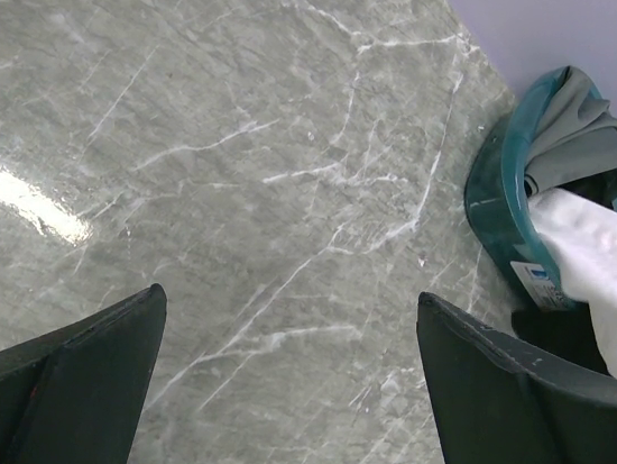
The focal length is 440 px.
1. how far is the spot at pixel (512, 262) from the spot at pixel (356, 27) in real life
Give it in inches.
12.1 inches.
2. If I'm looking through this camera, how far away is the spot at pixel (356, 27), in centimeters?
43.9 centimeters.
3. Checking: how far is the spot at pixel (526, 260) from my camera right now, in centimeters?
47.4 centimeters.
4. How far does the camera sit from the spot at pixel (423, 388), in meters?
0.445 meters.
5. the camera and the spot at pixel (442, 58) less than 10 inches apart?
No.
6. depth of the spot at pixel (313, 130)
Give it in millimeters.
399 millimeters.
